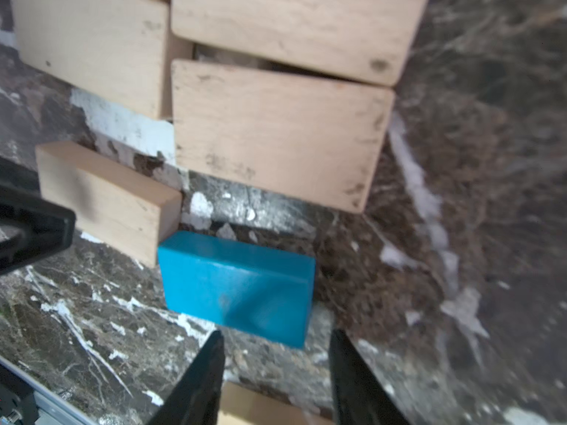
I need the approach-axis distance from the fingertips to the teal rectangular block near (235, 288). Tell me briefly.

0.6cm or so.

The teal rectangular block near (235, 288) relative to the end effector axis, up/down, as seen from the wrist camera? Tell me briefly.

Just 2.1cm up.

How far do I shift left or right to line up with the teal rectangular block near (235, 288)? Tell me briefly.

Looks like 1.5cm to the left.

